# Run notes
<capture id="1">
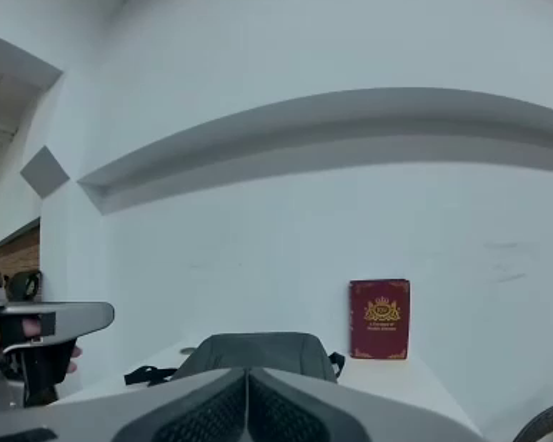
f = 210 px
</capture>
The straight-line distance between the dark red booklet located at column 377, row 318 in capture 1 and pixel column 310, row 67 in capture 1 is 0.73 m.
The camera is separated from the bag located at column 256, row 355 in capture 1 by 0.41 m.
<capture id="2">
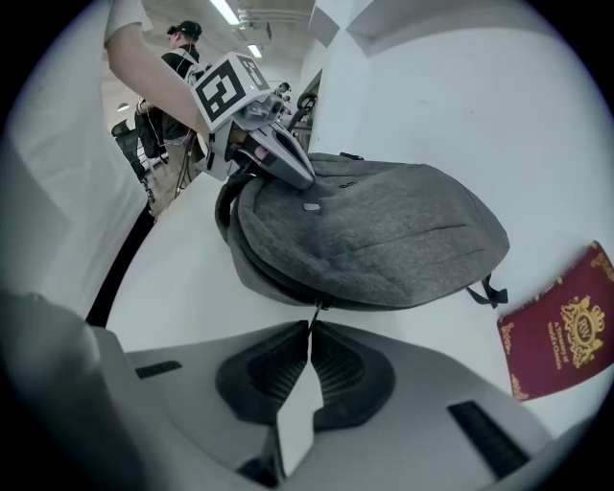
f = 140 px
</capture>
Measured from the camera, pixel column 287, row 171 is 0.17 m away.
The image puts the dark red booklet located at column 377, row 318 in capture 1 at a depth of 0.54 m.
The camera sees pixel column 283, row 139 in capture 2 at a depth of 0.18 m.
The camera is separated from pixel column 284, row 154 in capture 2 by 0.16 m.
